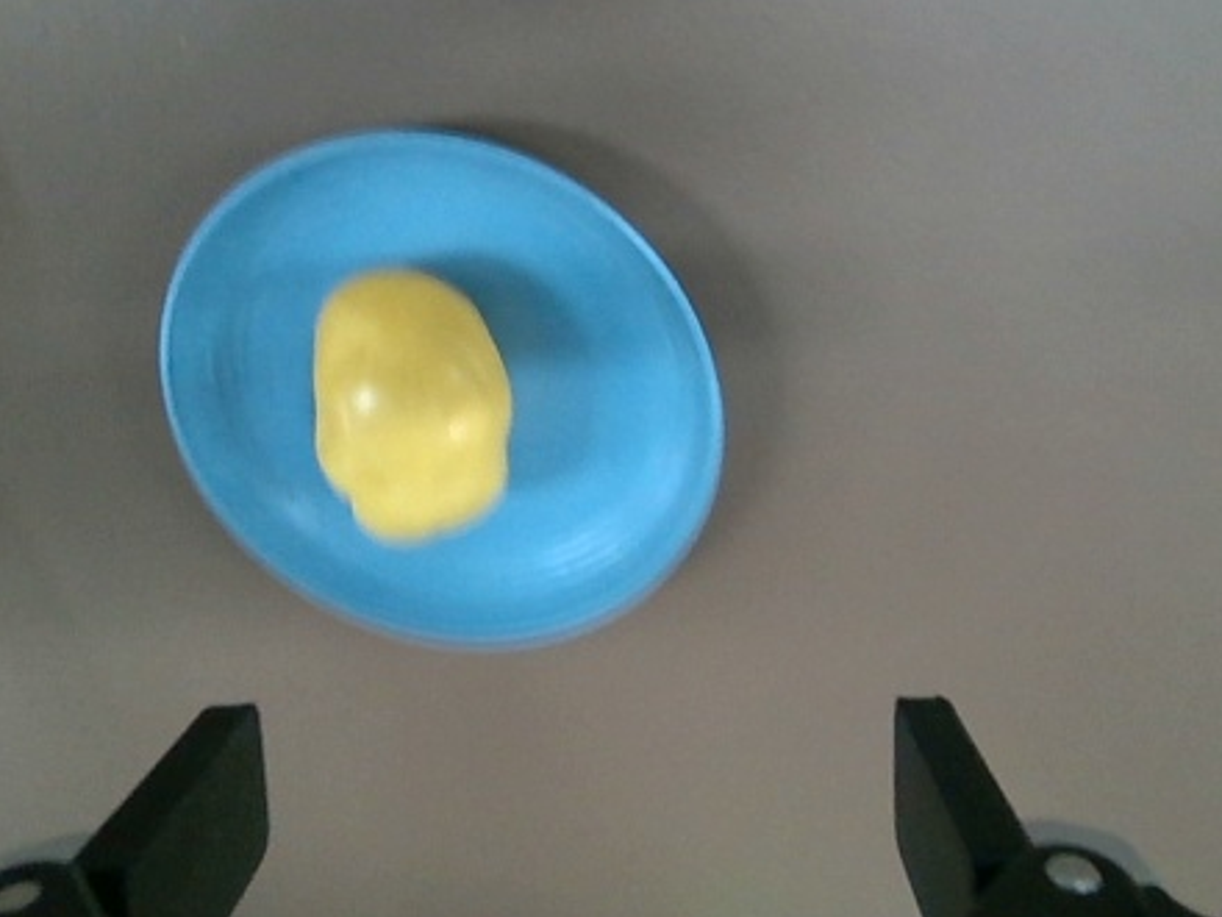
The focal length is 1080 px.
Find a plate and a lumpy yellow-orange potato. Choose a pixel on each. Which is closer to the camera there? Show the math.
Plate: at (617, 443), depth ≈ 39.3 cm
Lumpy yellow-orange potato: at (412, 382), depth ≈ 34.6 cm
Compare the depths: 34.6 < 39.3
Closer: lumpy yellow-orange potato
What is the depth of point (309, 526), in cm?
41.8
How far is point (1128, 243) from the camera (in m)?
0.350
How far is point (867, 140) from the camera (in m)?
0.347
